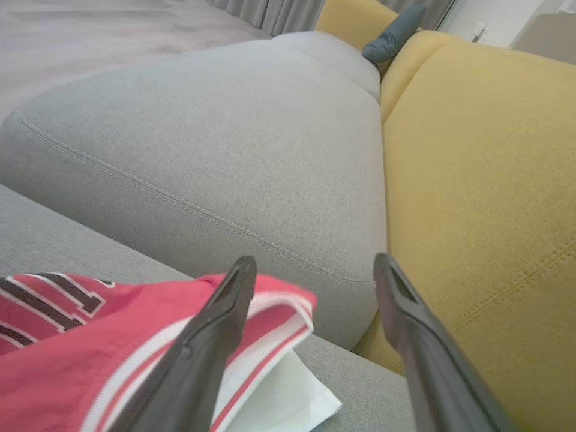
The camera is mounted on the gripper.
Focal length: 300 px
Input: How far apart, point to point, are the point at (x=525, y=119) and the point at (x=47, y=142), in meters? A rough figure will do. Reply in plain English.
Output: From the point at (x=525, y=119) to the point at (x=47, y=142) it is 0.57 m.
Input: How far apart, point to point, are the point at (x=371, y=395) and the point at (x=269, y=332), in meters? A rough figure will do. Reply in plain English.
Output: From the point at (x=371, y=395) to the point at (x=269, y=332) it is 0.12 m.
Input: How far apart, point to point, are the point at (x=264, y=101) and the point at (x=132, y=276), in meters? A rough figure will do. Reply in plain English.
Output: From the point at (x=264, y=101) to the point at (x=132, y=276) it is 0.47 m.
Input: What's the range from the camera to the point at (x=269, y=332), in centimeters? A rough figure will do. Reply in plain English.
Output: Measured from the camera, the point at (x=269, y=332) is 18 cm away.
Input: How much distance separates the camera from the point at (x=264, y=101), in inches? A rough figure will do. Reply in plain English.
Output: From the viewpoint of this photo, the point at (x=264, y=101) is 24 in away.
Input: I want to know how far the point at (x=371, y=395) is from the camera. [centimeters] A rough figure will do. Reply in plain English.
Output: Seen from the camera, the point at (x=371, y=395) lies at a depth of 23 cm.
